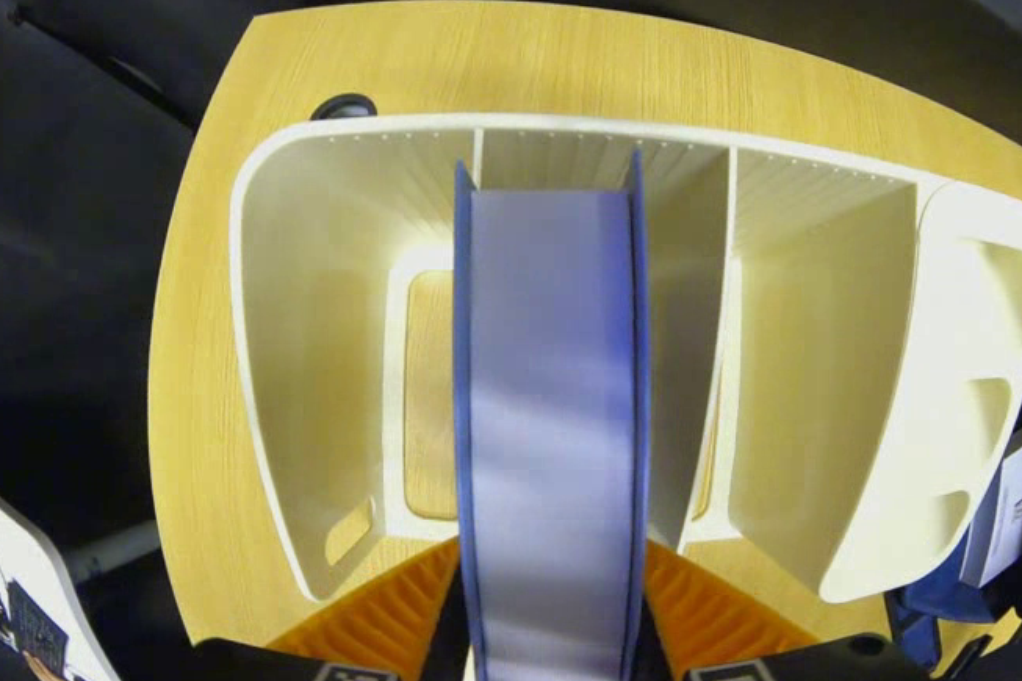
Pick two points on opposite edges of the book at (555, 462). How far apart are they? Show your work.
Physical size ~ 3.9 cm
Opposite edges: (456, 462), (648, 462)
Size in the image = 648 - 456 = 192 px
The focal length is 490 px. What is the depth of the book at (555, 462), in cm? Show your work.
Distance from the camera = focal length * physical size / size in the image = 490 * 3.9 / 192 = 10.0 cm
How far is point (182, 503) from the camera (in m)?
0.288
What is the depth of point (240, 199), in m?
0.140
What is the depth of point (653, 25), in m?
0.328
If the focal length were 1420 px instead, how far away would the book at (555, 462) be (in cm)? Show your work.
Distance from the camera = focal length * physical size / size in the image = 1420 * 3.9 / 192 = 28.8 cm
